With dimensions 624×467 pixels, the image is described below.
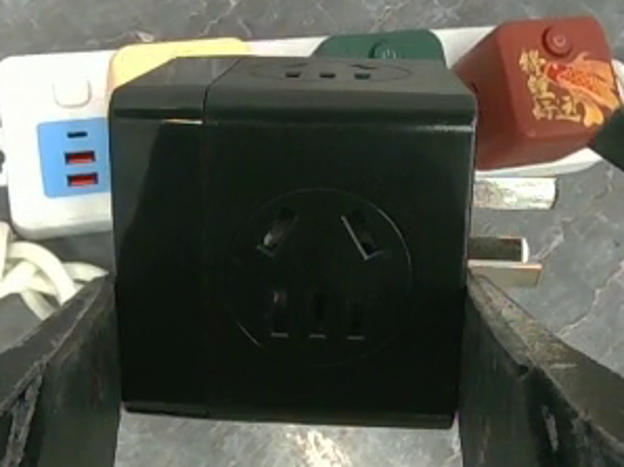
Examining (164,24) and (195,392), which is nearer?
(195,392)

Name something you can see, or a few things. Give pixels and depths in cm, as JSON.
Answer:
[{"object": "black cube", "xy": [294, 246], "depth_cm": 13.1}, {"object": "white power strip", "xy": [53, 141], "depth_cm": 35.3}]

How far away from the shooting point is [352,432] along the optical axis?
1.302 feet

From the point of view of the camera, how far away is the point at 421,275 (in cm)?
13.3

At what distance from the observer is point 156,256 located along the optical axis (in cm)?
13.2

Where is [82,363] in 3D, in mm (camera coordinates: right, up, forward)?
(-32, -18, 116)

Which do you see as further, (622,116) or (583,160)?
(583,160)

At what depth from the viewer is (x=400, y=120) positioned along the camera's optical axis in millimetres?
126

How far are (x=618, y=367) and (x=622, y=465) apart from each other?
0.394m

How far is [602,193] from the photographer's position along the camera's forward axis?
1.509 ft

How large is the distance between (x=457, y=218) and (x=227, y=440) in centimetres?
27.5

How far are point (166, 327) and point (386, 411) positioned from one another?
39 mm

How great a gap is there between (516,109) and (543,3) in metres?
0.153

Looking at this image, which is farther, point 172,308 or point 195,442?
point 195,442

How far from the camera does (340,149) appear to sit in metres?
0.127

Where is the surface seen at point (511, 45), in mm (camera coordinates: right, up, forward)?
(88, 83, 358)

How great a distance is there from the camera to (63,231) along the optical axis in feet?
1.182

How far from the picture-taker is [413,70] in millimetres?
147
